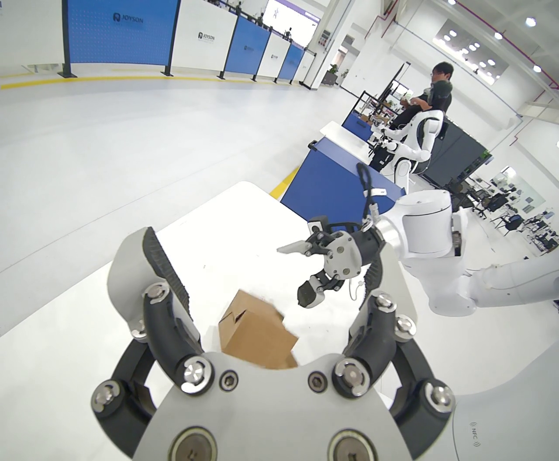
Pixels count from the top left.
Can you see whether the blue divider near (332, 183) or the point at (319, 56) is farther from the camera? point at (319, 56)
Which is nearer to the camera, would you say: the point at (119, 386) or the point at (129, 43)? point at (119, 386)
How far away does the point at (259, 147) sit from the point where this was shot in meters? 2.72
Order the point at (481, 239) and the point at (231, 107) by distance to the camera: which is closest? point at (231, 107)
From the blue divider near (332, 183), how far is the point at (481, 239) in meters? 5.58
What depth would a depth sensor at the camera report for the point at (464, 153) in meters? 4.90
